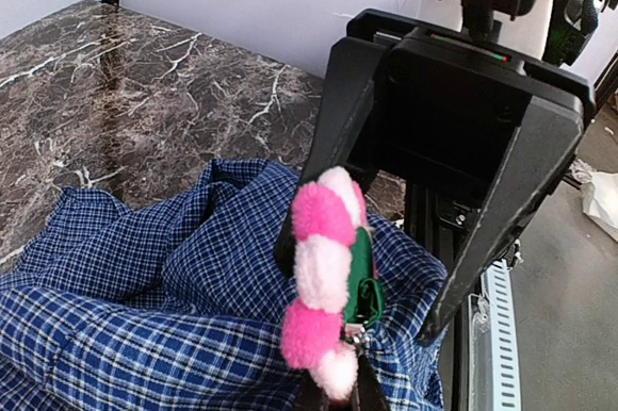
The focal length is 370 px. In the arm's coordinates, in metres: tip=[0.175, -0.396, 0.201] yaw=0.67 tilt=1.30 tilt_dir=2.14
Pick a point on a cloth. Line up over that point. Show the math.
Cloth: at (134, 321)
Going straight down, the gripper lands at: (331, 375)
Offset right in the picture ~ -0.066 m
Offset up in the picture ~ 0.023 m
Picture right, in the arm's axes = (cos(yaw), sin(yaw)) = (cos(0.67), sin(0.67)) = (0.784, 0.621)
Picture up, in the arm's axes = (-sin(yaw), cos(yaw)) = (-0.621, 0.784)
Move = offset right * picture right + offset up * picture up = -0.066 * (0.784, 0.621) + 0.023 * (-0.621, 0.784) = (-0.066, -0.023) m
Target = tip + move = (0.175, -0.396) + (-0.066, -0.023) = (0.109, -0.419) m
Distance to move = sqrt((-0.066)**2 + (-0.023)**2) = 0.070 m
Lined up before moving (within 0.02 m)? 0.070 >= 0.02, so no
